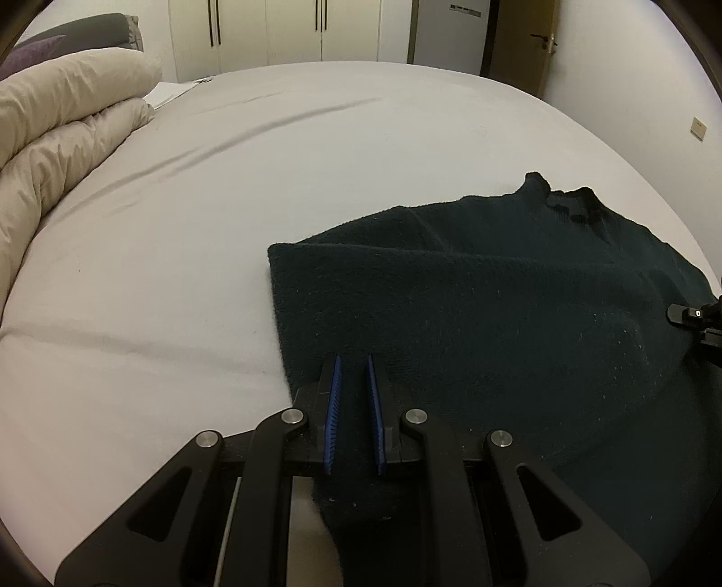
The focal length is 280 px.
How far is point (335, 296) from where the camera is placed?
129 millimetres

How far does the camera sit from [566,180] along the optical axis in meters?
0.26

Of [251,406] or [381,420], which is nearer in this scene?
[381,420]

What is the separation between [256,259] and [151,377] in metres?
0.10

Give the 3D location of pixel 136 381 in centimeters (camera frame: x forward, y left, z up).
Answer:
(11.2, 11.8, -5.0)

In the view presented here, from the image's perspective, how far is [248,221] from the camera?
0.19 metres

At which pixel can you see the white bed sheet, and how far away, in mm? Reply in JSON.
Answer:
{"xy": [225, 180], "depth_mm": 229}

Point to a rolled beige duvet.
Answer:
(67, 135)

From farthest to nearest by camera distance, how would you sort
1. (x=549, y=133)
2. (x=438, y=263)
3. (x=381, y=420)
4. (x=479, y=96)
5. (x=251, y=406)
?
(x=479, y=96) → (x=549, y=133) → (x=438, y=263) → (x=251, y=406) → (x=381, y=420)

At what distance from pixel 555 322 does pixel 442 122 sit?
34.0cm

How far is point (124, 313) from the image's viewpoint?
13.8 centimetres

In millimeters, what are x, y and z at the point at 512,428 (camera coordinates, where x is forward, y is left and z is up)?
(99, -72, -62)

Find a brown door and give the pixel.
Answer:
(518, 35)

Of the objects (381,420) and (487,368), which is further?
(487,368)

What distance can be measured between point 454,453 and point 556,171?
38.5 cm

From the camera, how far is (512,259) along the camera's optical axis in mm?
149

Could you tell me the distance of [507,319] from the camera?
129 mm

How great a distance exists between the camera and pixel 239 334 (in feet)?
0.44

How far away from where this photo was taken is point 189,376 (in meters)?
0.12

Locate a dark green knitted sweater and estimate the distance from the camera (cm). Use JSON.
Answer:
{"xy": [496, 294], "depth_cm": 13.6}

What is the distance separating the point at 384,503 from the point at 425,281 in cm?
10.2
